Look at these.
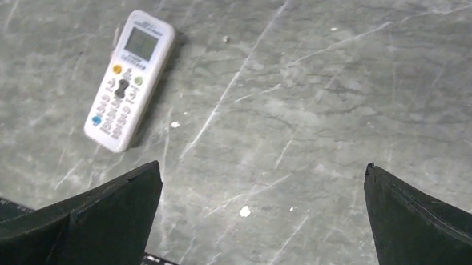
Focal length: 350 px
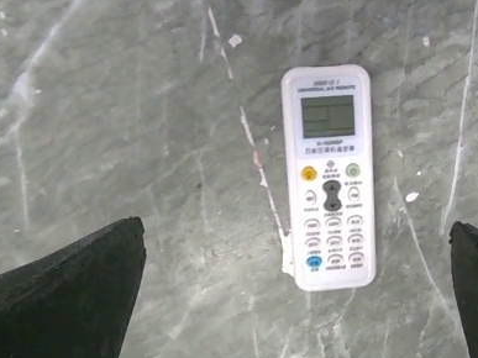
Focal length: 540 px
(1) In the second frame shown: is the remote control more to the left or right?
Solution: right
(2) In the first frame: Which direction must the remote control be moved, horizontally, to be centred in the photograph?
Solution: right
